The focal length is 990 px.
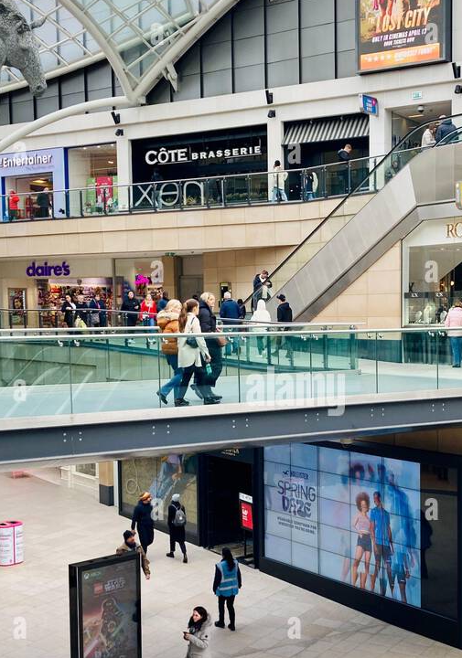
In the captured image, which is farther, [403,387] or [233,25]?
[233,25]

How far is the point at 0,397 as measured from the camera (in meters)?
10.8

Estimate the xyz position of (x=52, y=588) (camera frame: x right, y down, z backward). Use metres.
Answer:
(-3.44, 4.99, -18.89)

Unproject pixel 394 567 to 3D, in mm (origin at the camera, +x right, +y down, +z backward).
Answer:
(2811, 4090, -16590)

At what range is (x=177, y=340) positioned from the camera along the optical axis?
12.1 m

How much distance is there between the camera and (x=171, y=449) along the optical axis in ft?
38.4

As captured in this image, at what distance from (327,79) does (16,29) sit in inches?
653

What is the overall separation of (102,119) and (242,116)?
26.2 ft

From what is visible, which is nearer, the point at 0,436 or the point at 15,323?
the point at 0,436

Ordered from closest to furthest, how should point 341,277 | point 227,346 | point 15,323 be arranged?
point 227,346 → point 341,277 → point 15,323

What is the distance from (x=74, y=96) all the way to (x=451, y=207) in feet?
93.7

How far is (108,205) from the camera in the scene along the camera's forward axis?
126ft

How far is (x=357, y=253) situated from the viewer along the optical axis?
80.5 feet

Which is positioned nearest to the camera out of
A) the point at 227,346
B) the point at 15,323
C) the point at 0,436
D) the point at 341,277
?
the point at 0,436

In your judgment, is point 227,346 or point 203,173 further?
point 203,173

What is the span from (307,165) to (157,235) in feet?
21.4

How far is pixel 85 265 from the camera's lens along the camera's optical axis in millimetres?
46570

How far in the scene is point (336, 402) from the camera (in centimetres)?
1288

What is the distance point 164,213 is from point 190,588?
20.0m

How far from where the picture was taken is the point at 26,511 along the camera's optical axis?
2633cm

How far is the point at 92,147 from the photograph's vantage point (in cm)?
4631

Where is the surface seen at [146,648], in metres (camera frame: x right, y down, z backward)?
(-1.37, 5.14, -15.62)

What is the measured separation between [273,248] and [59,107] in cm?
1661
